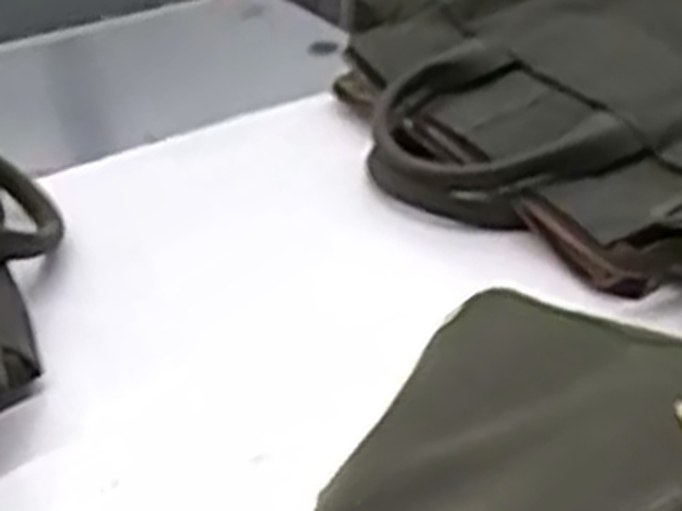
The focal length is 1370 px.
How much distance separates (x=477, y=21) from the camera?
0.813m

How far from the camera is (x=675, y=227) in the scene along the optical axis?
2.147ft

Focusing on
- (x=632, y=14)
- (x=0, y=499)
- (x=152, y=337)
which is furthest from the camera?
(x=632, y=14)

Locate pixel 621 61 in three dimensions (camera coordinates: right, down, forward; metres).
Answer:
(0.153, -0.106, 0.752)

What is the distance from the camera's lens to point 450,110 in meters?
0.757

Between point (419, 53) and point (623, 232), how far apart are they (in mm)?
189

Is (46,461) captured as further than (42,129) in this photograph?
No

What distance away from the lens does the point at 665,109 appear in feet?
2.345

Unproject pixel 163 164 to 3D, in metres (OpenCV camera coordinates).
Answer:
(-0.097, -0.050, 0.745)

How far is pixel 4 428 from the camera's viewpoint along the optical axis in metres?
0.530

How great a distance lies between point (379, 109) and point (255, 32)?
0.255 metres

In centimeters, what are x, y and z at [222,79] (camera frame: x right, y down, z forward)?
(-8.5, -12.7, 97.8)

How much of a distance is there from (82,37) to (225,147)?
21.4cm

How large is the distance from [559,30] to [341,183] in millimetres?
164

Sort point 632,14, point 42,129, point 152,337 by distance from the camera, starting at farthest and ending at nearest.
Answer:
point 42,129, point 632,14, point 152,337

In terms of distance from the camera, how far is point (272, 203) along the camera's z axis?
717mm

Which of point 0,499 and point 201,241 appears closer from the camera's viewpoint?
point 0,499

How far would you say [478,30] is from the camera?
80.9 centimetres

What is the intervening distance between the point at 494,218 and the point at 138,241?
179mm

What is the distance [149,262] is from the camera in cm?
64.0

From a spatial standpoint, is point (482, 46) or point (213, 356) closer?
point (213, 356)

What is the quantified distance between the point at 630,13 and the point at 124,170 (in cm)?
29.6

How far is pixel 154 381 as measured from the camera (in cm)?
56.0
